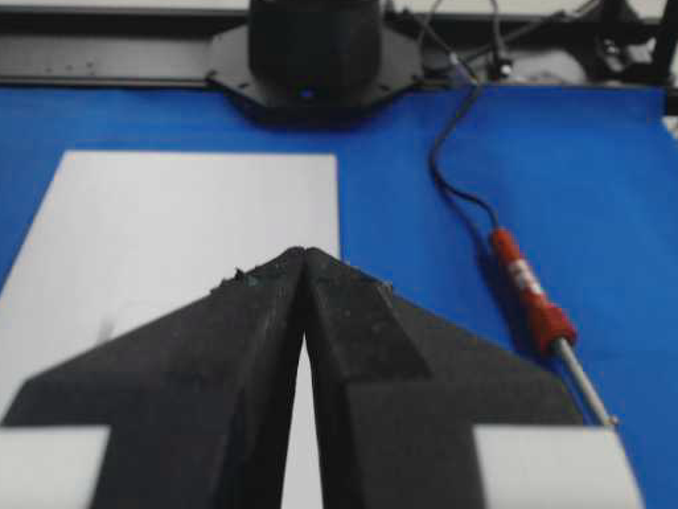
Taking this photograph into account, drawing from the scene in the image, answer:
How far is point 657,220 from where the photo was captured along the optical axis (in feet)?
1.975

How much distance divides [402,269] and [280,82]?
0.748ft

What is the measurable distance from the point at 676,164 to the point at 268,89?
32.8 centimetres

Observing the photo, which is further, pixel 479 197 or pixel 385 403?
pixel 479 197

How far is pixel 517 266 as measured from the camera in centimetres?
51.9

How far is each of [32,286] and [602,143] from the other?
452 mm

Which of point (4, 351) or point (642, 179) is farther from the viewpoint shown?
point (642, 179)

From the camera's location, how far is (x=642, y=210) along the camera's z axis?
24.05 inches

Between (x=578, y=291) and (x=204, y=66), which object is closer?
(x=578, y=291)

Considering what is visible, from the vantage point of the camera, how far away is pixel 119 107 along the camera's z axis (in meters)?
0.716

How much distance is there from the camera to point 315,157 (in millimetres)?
658

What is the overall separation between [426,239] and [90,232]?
9.04 inches

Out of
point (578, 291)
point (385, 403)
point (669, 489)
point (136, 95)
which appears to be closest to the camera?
point (385, 403)

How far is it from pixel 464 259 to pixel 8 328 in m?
0.289

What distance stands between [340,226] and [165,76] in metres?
0.266

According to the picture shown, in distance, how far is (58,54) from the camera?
0.774 metres

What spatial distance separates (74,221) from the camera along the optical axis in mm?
579

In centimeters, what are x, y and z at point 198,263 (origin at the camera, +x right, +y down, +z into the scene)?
(-9.2, 0.6, 54.9)

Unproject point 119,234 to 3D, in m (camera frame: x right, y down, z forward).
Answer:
(-0.150, -0.014, 0.568)

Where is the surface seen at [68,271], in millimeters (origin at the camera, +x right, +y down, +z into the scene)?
(-176, 11, 539)

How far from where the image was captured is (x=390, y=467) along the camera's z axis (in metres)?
0.070

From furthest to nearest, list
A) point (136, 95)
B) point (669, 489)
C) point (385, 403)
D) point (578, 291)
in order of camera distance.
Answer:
point (136, 95) > point (578, 291) > point (669, 489) > point (385, 403)

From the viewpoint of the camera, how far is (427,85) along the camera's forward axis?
74.5cm
